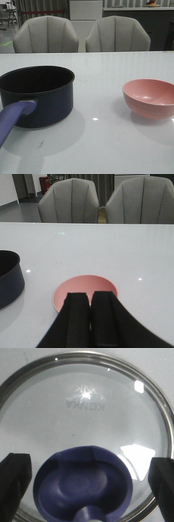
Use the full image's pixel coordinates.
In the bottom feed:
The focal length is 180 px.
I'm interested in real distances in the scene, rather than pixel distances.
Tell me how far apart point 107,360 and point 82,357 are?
0.020m

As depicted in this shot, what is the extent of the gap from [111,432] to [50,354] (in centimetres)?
8.3

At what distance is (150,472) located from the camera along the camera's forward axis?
0.334 feet

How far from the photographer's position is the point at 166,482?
8.4 centimetres

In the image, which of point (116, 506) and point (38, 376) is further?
point (38, 376)

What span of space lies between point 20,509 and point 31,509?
0.011 meters

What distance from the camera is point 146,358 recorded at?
14.4cm

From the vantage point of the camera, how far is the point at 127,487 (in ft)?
0.378

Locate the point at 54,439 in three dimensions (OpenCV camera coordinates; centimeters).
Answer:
(-2.9, 0.4, 16.2)

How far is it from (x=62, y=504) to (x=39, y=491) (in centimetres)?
1.8

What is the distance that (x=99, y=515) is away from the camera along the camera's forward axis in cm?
11.7

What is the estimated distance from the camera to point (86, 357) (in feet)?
0.460

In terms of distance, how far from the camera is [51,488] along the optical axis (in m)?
0.113

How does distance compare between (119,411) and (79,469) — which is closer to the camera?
(79,469)

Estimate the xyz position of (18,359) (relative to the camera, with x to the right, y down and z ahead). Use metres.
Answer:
(-0.055, -0.060, 0.142)

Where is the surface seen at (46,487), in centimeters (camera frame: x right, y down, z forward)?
(-2.5, 3.2, 11.2)

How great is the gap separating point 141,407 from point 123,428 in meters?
0.025

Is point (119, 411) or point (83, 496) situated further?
point (119, 411)

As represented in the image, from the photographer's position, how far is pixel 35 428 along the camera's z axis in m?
0.159

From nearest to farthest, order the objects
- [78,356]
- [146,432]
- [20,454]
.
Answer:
[20,454], [78,356], [146,432]

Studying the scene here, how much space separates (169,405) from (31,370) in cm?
11.7

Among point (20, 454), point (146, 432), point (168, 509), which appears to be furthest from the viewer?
point (146, 432)

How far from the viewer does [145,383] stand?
0.148 meters
